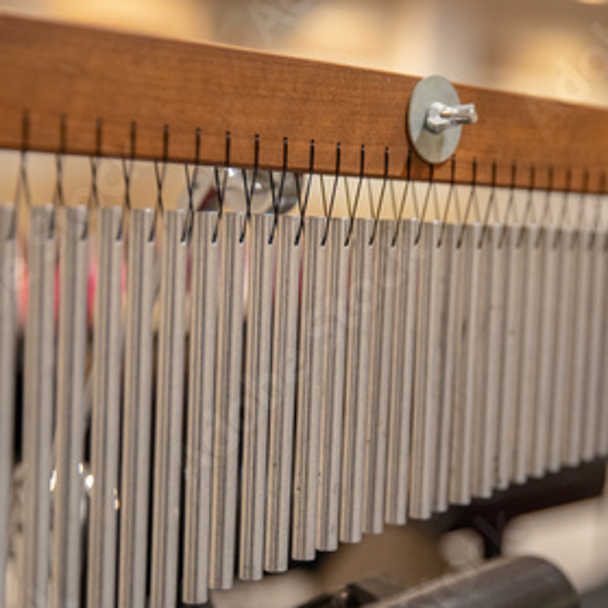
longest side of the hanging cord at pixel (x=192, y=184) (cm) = 5
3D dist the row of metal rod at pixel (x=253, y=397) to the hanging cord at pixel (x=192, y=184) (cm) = 10
